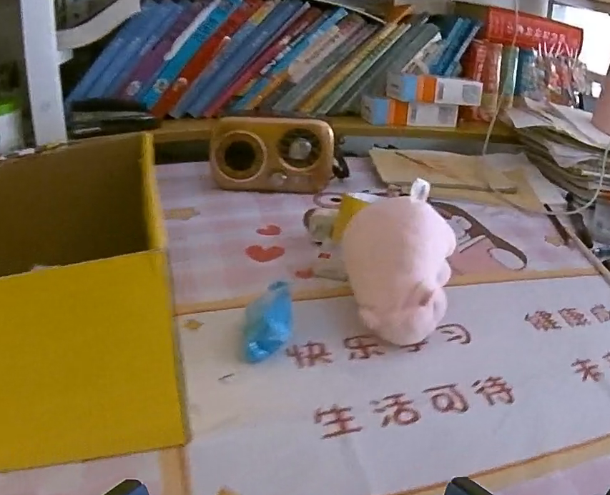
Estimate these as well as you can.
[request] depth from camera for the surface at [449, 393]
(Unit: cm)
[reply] approx. 32.1 centimeters
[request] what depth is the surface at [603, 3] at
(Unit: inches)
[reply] approx. 32.1 inches
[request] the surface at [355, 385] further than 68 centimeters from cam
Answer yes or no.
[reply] no
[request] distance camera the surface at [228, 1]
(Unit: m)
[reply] approx. 0.720 meters
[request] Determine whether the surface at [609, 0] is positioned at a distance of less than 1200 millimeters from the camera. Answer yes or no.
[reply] yes
